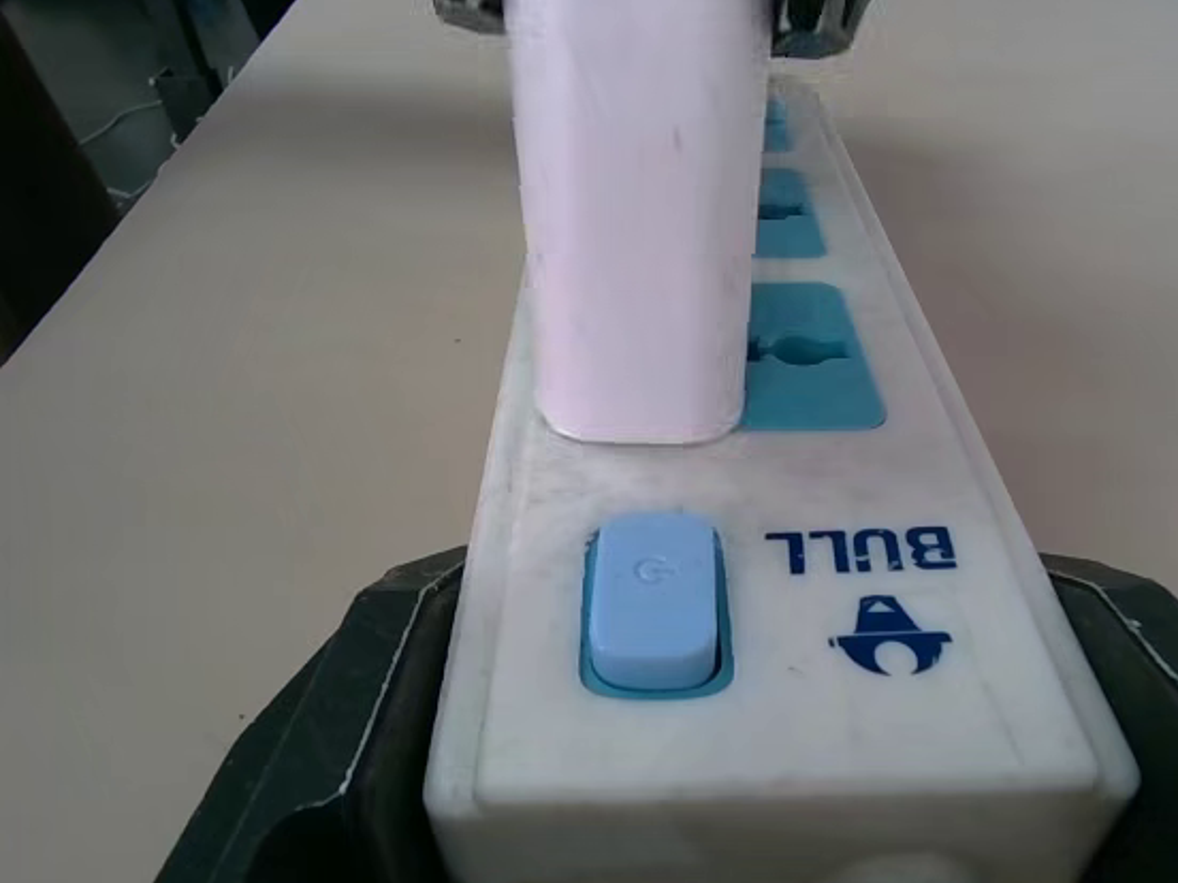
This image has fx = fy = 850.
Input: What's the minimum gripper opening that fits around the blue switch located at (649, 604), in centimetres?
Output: 1.2
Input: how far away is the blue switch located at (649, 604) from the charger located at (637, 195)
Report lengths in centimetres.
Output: 3.5
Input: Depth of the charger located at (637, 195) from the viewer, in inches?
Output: 2.8
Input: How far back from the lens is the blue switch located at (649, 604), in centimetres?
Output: 6.9
